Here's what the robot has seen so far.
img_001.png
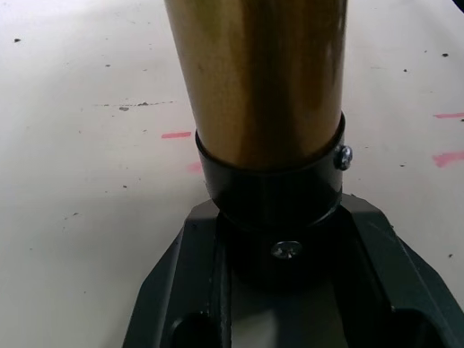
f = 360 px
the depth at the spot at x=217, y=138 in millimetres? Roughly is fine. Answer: 62 mm
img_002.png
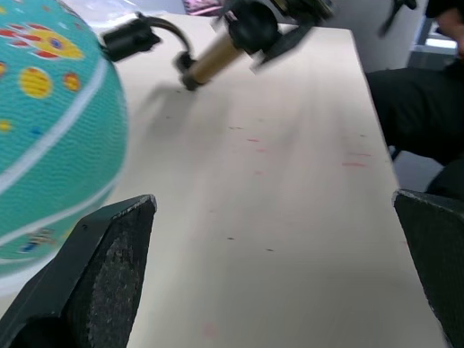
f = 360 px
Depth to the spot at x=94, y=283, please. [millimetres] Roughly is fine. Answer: 64 mm
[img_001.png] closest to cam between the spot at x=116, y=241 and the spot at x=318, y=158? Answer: The spot at x=318, y=158
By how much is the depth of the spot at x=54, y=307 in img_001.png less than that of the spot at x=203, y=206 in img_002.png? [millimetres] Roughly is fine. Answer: 191 mm
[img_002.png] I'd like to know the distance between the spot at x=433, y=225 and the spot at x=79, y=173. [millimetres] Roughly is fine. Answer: 150 mm
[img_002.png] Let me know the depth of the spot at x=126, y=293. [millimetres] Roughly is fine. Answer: 79 mm
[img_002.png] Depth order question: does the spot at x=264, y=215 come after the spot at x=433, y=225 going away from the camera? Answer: Yes
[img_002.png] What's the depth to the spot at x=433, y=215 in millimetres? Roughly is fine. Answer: 82 mm
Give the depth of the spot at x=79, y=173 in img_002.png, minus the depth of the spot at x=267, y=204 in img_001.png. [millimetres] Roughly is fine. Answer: 104 mm
